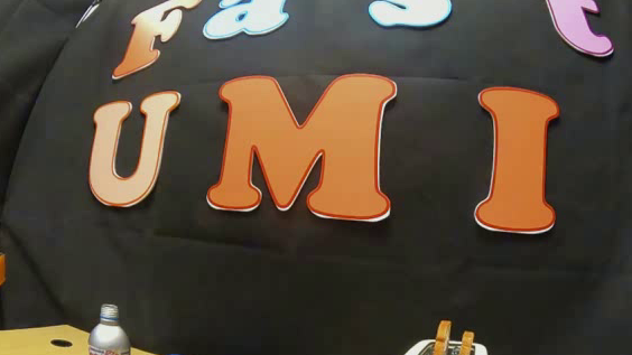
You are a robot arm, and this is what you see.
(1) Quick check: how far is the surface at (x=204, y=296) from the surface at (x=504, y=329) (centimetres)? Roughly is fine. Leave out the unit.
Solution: 63
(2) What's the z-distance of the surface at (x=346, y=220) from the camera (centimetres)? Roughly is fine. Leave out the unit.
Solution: 67
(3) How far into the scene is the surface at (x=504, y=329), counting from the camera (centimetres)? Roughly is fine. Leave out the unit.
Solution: 53
